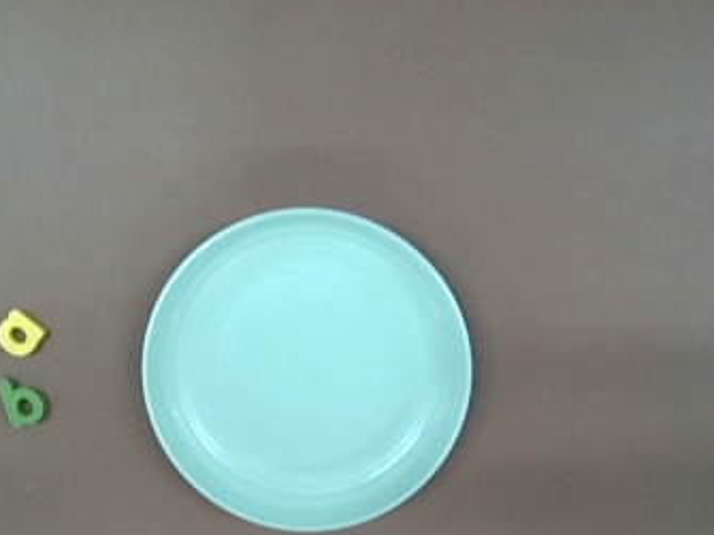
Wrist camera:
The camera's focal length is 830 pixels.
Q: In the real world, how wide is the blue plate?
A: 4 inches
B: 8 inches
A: B
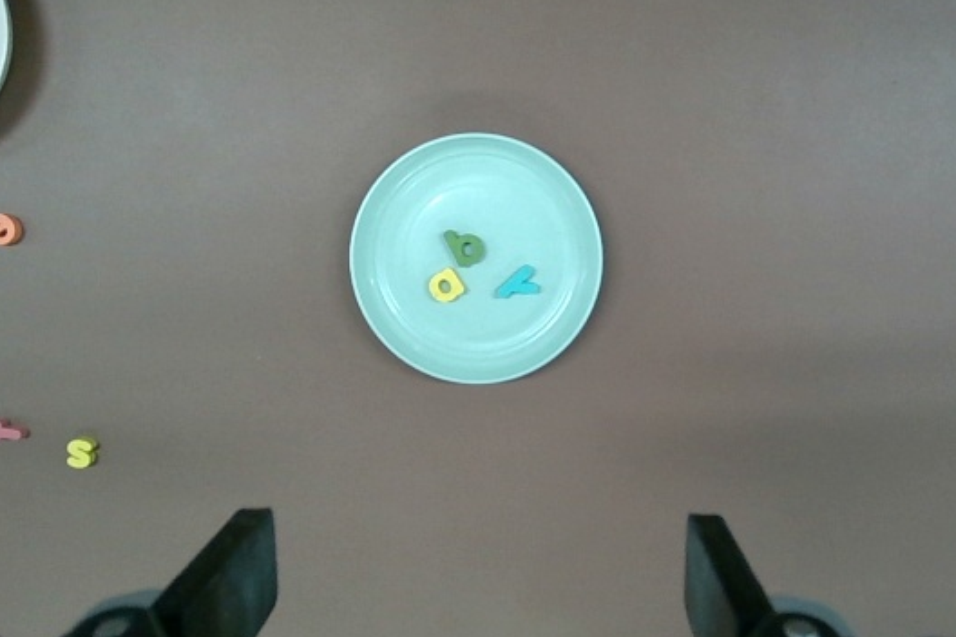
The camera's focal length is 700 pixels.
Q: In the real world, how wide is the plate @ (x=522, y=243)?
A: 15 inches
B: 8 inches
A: B
